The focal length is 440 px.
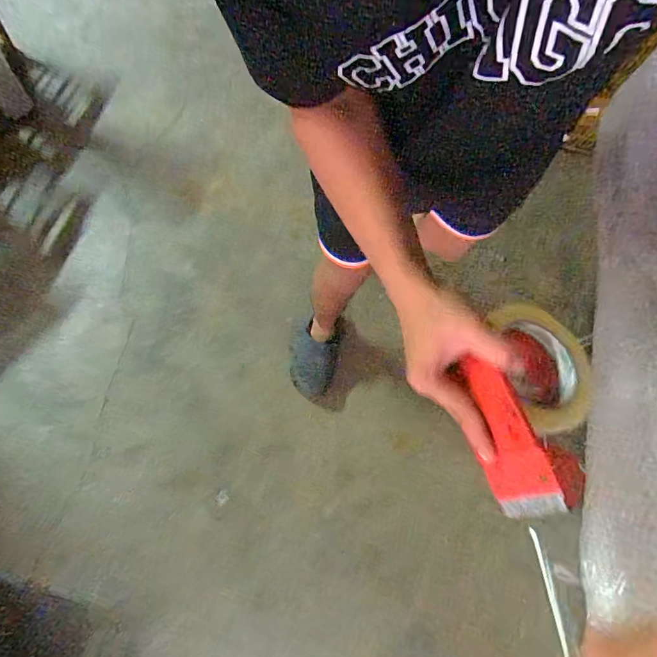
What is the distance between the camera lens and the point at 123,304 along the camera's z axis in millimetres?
1217

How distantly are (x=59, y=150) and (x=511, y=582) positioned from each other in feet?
5.831

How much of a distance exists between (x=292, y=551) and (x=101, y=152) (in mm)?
1311

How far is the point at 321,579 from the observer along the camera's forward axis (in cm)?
111.0

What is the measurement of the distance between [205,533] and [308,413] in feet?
1.304

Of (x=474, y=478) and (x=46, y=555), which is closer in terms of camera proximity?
(x=46, y=555)

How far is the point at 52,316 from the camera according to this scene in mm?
1181

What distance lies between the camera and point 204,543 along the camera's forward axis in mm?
1078

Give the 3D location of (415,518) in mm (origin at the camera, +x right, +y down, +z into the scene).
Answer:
(225, 507, 1211)

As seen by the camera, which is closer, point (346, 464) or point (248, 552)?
point (248, 552)

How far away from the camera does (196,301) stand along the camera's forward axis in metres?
1.263

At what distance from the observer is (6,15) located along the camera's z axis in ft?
4.520

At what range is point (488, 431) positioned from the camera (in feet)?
1.237

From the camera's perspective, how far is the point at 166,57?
1.526 m

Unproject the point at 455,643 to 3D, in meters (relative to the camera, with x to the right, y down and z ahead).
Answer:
(0.300, 0.765, 1.117)

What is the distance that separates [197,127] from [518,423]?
1470 mm

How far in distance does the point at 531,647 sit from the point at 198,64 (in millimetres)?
1998

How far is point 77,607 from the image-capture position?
3.335 feet

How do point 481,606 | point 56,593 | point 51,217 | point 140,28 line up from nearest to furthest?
point 56,593, point 481,606, point 51,217, point 140,28

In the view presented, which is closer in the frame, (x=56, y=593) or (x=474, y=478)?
(x=56, y=593)

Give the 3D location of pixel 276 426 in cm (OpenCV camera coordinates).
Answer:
(-14.9, 26.9, 120.7)

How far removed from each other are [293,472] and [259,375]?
279mm

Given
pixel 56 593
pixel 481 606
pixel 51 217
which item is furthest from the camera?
pixel 51 217
